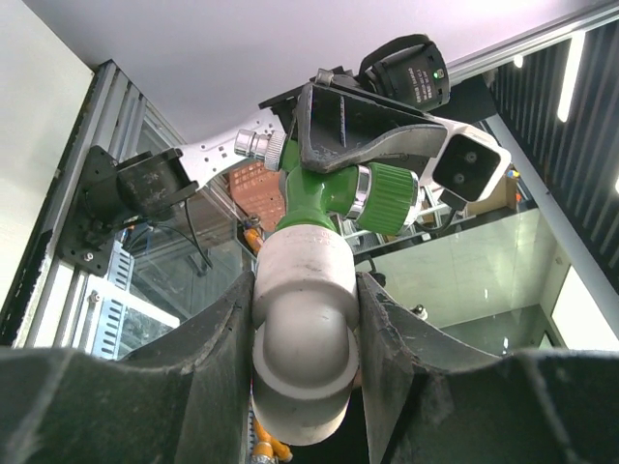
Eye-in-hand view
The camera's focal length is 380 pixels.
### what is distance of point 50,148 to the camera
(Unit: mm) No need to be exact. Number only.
497

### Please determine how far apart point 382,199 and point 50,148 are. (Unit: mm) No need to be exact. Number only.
504

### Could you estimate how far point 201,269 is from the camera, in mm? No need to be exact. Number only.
753

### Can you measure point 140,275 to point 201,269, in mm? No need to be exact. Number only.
178

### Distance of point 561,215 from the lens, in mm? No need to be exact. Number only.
3993

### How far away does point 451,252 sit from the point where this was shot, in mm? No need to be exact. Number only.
4445

